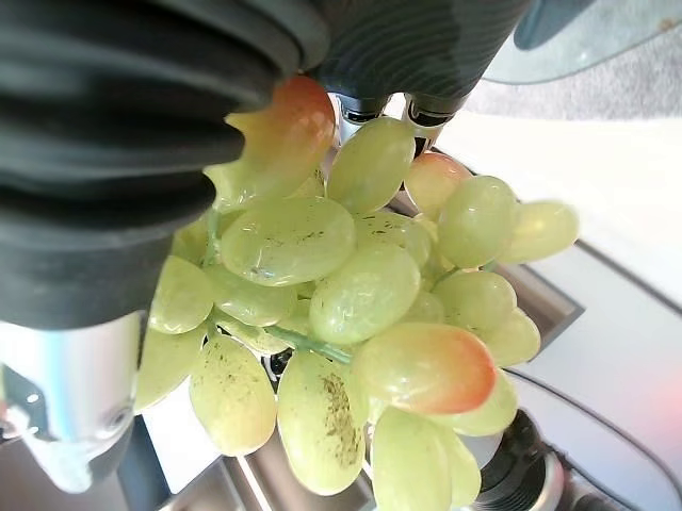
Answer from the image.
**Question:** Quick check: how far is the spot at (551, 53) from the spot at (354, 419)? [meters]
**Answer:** 0.672 m.

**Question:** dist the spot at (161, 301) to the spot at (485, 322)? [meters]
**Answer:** 0.100 m.

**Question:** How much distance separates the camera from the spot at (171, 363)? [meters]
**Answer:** 0.099 m.

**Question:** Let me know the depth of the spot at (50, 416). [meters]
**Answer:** 0.068 m.

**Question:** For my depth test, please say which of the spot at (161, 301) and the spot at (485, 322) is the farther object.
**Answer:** The spot at (485, 322).

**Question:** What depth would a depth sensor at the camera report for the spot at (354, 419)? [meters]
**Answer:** 0.096 m.

